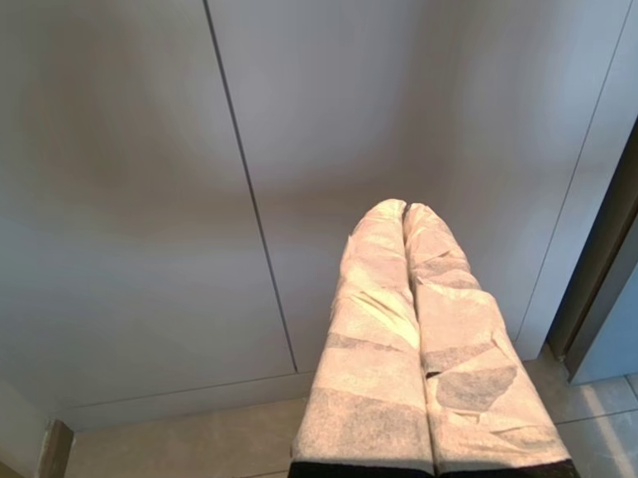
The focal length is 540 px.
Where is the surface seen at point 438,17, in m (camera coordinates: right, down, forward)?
(0.125, -0.234, 0.571)

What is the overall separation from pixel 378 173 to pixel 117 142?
1.040 ft

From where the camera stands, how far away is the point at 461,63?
61.5cm

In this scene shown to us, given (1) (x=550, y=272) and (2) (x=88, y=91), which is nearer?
(2) (x=88, y=91)

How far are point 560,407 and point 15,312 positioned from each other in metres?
1.01

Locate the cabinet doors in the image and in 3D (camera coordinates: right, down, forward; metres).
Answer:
[74,154], at (-0.276, -0.096, 0.636)

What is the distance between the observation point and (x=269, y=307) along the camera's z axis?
90.2cm

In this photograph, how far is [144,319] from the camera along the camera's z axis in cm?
87.6

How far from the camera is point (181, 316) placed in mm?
885

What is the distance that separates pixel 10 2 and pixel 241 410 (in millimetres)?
856

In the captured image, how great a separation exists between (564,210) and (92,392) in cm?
86.7

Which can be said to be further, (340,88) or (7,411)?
(7,411)

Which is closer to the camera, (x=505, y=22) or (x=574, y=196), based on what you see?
(x=505, y=22)

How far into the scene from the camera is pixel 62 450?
3.494 ft

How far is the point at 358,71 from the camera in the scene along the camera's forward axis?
1.984 feet

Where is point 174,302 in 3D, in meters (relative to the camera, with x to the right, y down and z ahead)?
(-0.224, 0.097, 0.857)

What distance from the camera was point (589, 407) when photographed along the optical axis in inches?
43.32

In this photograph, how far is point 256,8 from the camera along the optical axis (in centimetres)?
54.0
